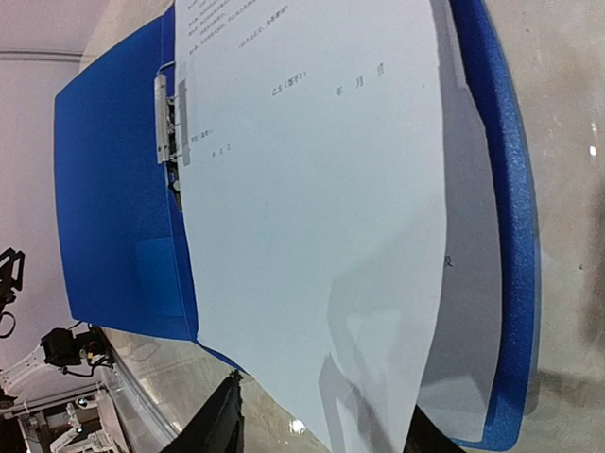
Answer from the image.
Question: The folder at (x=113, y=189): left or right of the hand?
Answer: The folder at (x=113, y=189) lies to the gripper's left.

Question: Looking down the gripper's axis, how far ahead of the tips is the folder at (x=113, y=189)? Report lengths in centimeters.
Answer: The along-axis distance from the fingertips to the folder at (x=113, y=189) works out to 21.3 centimeters.

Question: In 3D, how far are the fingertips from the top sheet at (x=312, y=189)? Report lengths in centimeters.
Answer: Measured from the fingertips, the top sheet at (x=312, y=189) is 8.7 centimeters away.

